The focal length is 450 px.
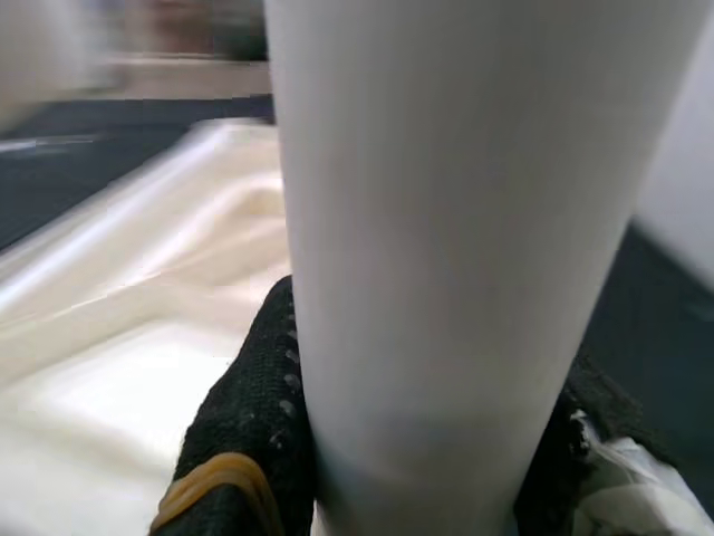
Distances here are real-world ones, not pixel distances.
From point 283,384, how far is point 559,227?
4.0cm

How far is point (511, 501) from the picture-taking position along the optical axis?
2.52 inches

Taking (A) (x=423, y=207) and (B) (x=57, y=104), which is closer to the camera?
(A) (x=423, y=207)

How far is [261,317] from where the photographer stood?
0.245 feet

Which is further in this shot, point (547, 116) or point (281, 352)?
point (281, 352)

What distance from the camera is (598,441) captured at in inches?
2.23

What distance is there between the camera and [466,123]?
0.148 ft

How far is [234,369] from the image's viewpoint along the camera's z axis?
0.065 m

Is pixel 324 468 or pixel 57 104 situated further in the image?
pixel 57 104

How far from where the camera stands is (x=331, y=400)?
5.6 cm

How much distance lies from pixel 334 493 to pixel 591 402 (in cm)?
3.7

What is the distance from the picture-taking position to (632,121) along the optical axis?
0.153 ft

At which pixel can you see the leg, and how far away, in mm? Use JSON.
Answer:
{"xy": [446, 222], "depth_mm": 50}

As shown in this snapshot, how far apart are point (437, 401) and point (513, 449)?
1.3 cm

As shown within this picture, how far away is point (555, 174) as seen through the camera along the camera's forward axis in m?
0.048

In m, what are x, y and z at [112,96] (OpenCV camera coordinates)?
(-0.412, -0.285, 0.751)

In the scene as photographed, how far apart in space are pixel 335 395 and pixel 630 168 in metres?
0.043

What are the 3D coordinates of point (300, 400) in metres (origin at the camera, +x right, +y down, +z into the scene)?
(-0.008, 0.018, 0.060)
